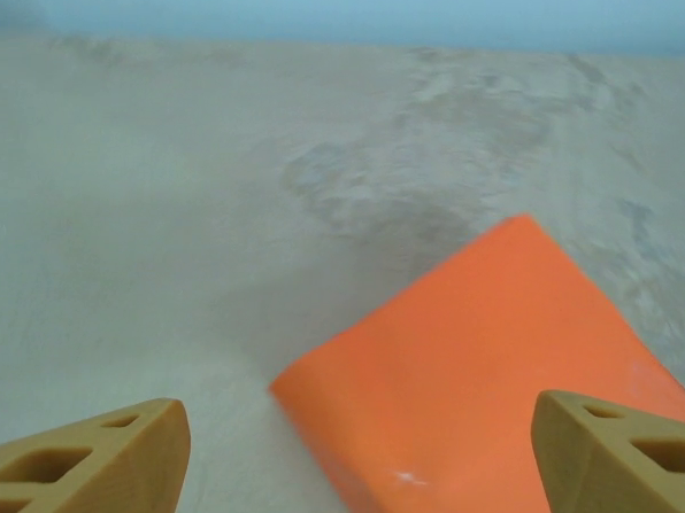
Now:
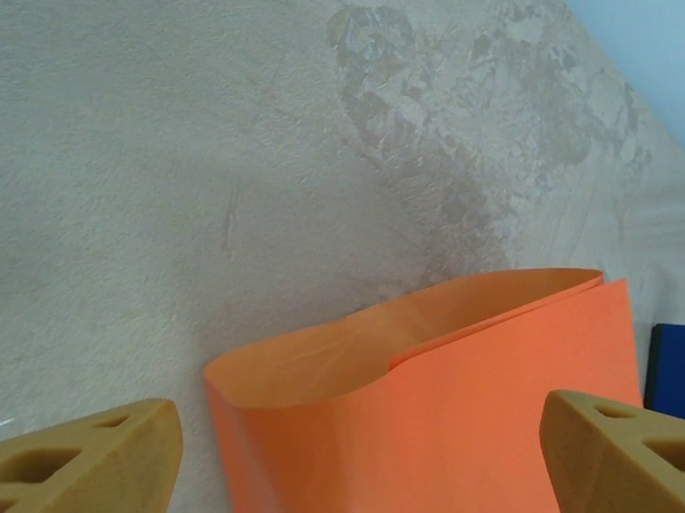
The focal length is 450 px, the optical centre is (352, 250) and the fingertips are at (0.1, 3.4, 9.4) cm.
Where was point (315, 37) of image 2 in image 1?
[276, 191]
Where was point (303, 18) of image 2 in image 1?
[265, 186]
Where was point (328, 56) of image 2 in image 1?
[288, 196]
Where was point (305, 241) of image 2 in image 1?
[319, 303]
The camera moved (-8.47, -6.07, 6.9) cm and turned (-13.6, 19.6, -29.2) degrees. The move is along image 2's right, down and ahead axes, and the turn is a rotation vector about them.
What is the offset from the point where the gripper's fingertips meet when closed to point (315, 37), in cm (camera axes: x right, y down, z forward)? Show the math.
Match in image 1: (276, 191)
Lens distortion: small
Without the rotation = (276, 191) rotated by (13.6, -19.6, 29.2) degrees = (174, -14)
Parallax in x = 174 - 315 = -141 px
Pixels from centre = 174 - 352 = -178 px
Depth = (focal length * move right - pixels from centre * move ahead) / parallax = (450 * (-8.47) - (-178) * 6.9) / (-141) = (-3811.5 - (-1228.2)) / (-141) = -2583.3 / (-141) = 18.3 cm
Right of the camera = (x - centre x) * depth / focal length = (315 - 352) * 18.3 / 450 = -1.5 cm
Down from the camera = (y - centre y) * depth / focal length = (37 - 250) * 18.3 / 450 = -8.7 cm
From the fingertips = (right, down, depth) - fingertips = (-1.5, -8.7, 18.3) - (0.1, 3.4, 9.4) = (-1.6, -12.1, 8.9) cm
Would the fingertips close on that exact spot? no
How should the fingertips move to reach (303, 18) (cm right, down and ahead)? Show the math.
Match in image 1: (265, 186)
Lens distortion: small
Without the rotation = (265, 186) rotated by (13.6, -19.6, 29.2) degrees = (164, -28)
Parallax in x = 164 - 303 = -139 px
Pixels from centre = 164 - 352 = -188 px
Depth = (focal length * move right - pixels from centre * move ahead) / parallax = (450 * (-8.47) - (-188) * 6.9) / (-139) = (-3811.5 - (-1297.2)) / (-139) = -2514.3 / (-139) = 18.1 cm
Right of the camera = (x - centre x) * depth / focal length = (303 - 352) * 18.1 / 450 = -2.0 cm
Down from the camera = (y - centre y) * depth / focal length = (18 - 250) * 18.1 / 450 = -9.3 cm
From the fingertips = (right, down, depth) - fingertips = (-2.0, -9.3, 18.1) - (0.1, 3.4, 9.4) = (-2.1, -12.7, 8.7) cm
Would the fingertips close on that exact spot? no
